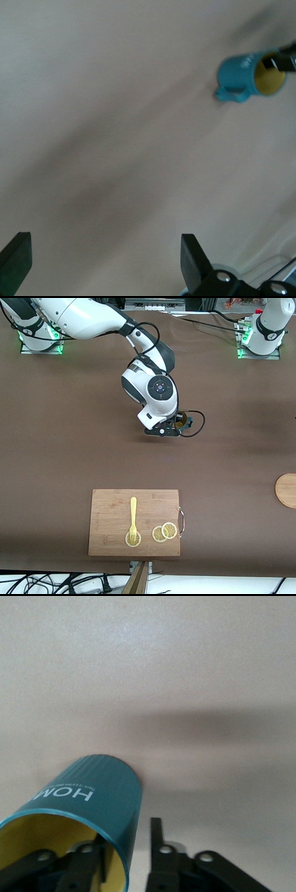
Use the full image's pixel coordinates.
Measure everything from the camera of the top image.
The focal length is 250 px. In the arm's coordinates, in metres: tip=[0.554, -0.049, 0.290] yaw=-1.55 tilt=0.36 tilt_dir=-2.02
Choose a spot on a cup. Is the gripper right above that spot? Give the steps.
Cup: pixel (243, 76)
Where the gripper would land: (63, 139)
Offset right in the image ≈ 0.319 m
Offset up in the image ≈ 0.098 m
Image right, in the arm's axes = (cos(yaw), sin(yaw)) = (cos(-1.55), sin(-1.55)) = (0.021, -1.000)
Image up, in the arm's axes = (-sin(yaw), cos(yaw)) = (1.000, 0.021)
Move = offset right × image right + offset up × image up = 0.319 × (0.021, -1.000) + 0.098 × (1.000, 0.021) = (0.105, -0.317) m
Target = tip + move = (0.554, -0.049) + (0.105, -0.317) = (0.659, -0.366) m
Length of the move = √(0.105² + (-0.317)²) = 0.334 m
Lined up (within 0.02 m)? 0.334 ≥ 0.02, so no
